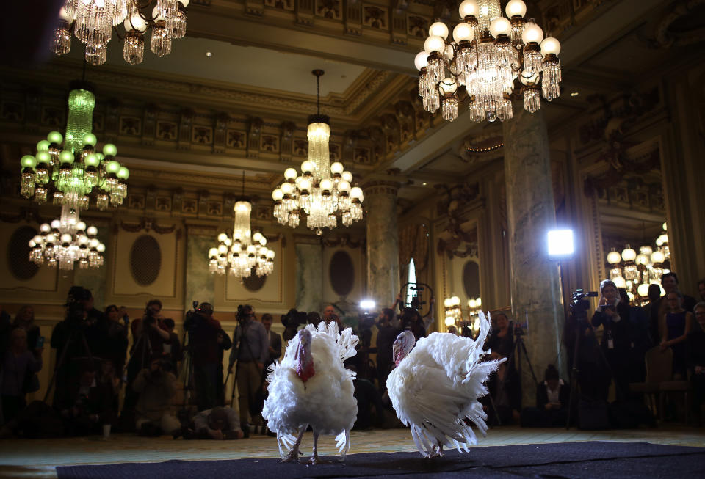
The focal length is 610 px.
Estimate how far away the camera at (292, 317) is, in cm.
741.0
